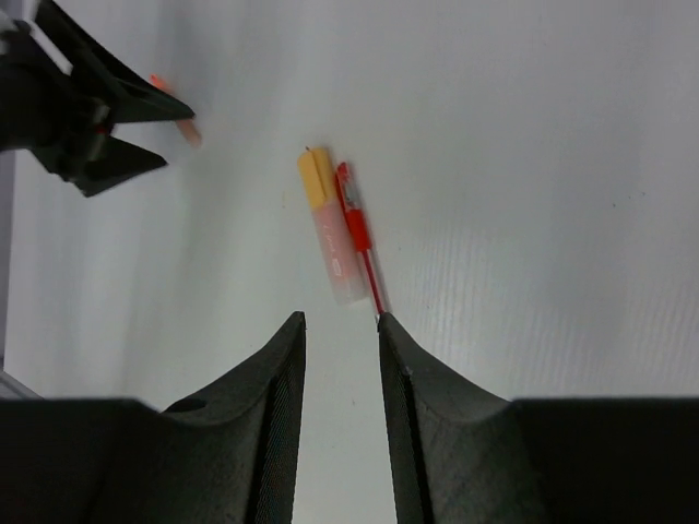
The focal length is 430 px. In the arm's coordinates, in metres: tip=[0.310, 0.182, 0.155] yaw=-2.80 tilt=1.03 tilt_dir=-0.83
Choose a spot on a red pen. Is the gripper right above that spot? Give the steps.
Red pen: pixel (353, 212)
Going straight down, the gripper lands at: (464, 304)
Error right in the picture ≈ -0.074 m
Error up in the picture ≈ 0.063 m
Picture right, in the arm's axes = (cos(yaw), sin(yaw)) = (cos(-2.80), sin(-2.80)) = (-0.942, -0.335)
Picture up, in the arm's axes = (-sin(yaw), cos(yaw)) = (0.335, -0.942)
Move = error right × picture right + error up × picture up = -0.074 × (-0.942, -0.335) + 0.063 × (0.335, -0.942) = (0.091, -0.035) m
Target = tip + move = (0.310, 0.182) + (0.091, -0.035) = (0.401, 0.147) m
Distance to move = √(0.091² + (-0.035)²) = 0.097 m
Lined up (within 0.02 m)? 0.097 ≥ 0.02, so no
